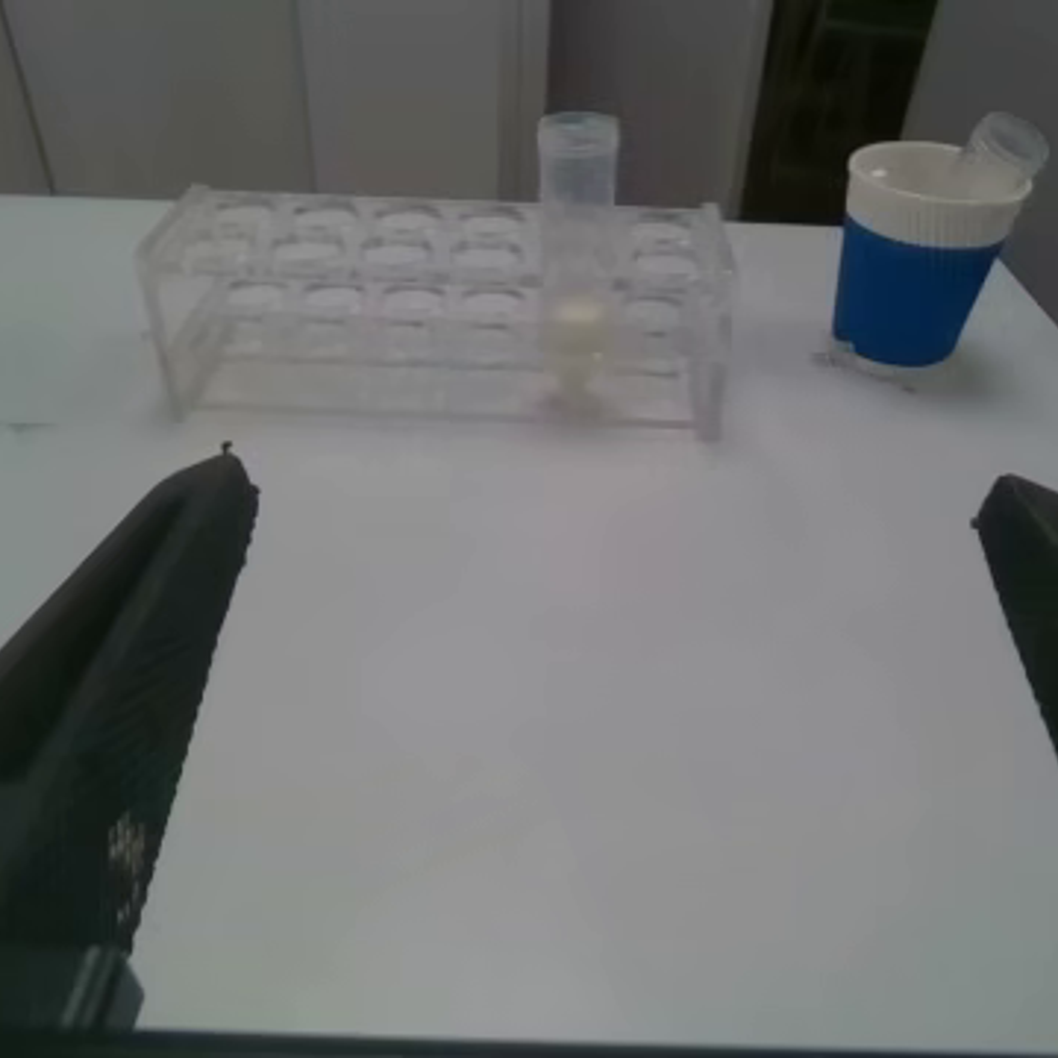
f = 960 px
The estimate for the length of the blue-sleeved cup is 10.3 centimetres.
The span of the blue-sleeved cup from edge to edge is 6.6 centimetres.
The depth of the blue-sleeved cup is 39.8 centimetres.
